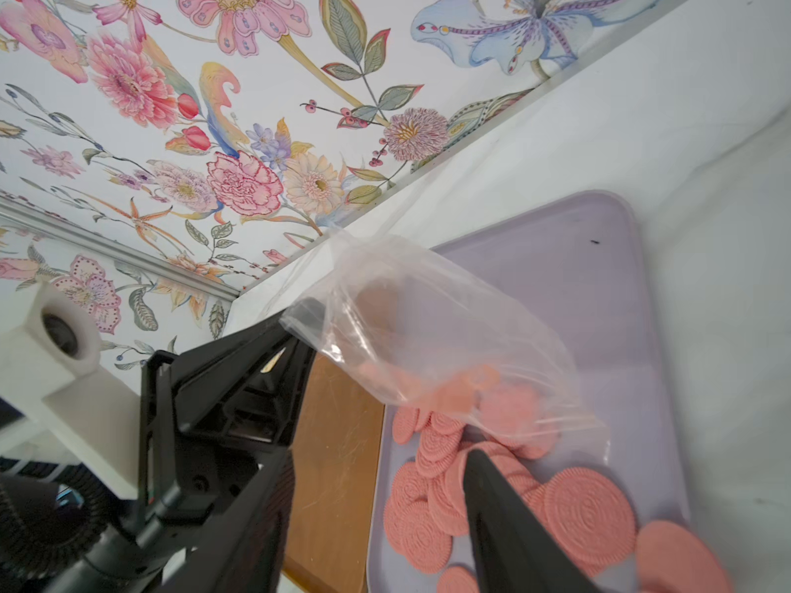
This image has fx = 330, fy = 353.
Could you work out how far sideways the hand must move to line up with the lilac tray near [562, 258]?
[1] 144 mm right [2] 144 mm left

1

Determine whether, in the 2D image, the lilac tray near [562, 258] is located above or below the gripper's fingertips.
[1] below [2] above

2

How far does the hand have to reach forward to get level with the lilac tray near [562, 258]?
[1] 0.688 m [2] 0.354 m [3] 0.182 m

3

